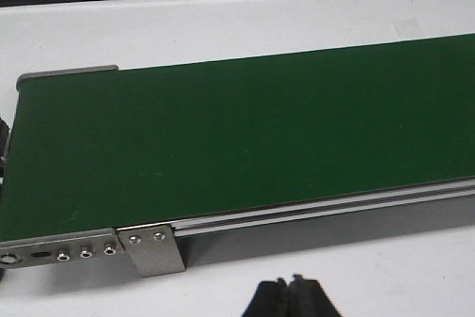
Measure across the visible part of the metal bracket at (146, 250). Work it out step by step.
True size ≈ 3.3 cm
Endpoints: (128, 253), (177, 246)
Apparent size = √((177 - 128)² + (253 - 246)²) = 49 px
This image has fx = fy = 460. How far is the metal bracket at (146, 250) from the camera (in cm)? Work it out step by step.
Distance = focal length × true size / apparent size = 460 × 3.3 / 49 = 31.0 cm
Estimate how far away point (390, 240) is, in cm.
37.9
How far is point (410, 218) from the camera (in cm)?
39.2
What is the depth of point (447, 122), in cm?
35.5
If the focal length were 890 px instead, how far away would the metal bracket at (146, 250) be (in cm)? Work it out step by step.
Distance = focal length × true size / apparent size = 890 × 3.3 / 49 = 59.9 cm
